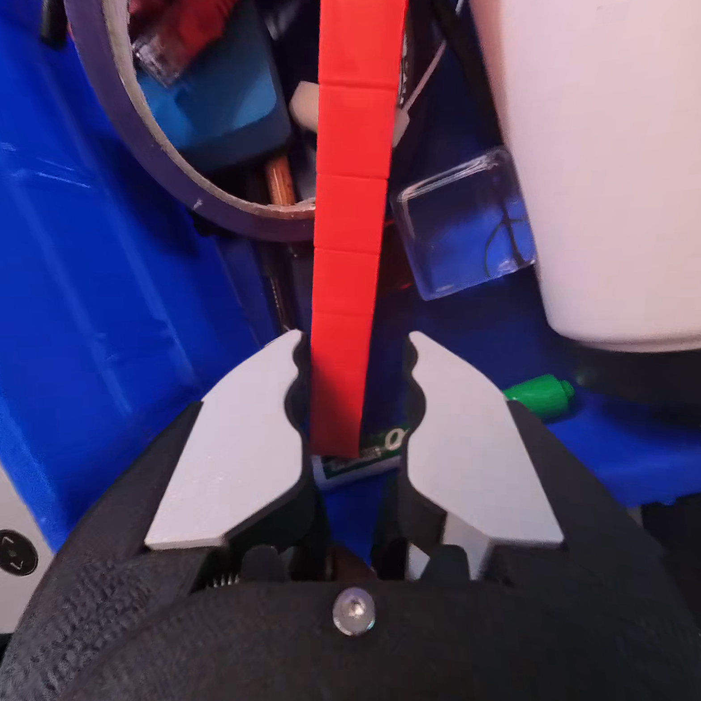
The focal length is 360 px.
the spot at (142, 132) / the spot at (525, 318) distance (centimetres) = 14.5
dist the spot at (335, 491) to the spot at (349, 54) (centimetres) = 14.9
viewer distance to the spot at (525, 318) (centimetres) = 15.0
